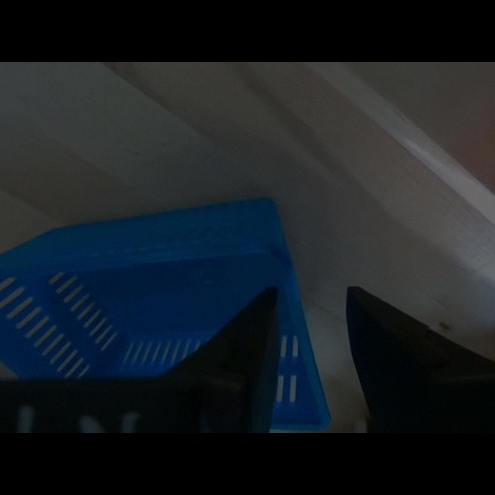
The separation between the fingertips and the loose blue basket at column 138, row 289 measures 12.8 centimetres.
